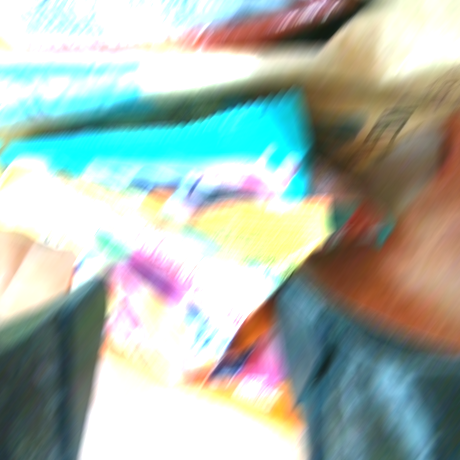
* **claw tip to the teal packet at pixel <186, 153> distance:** 6 cm
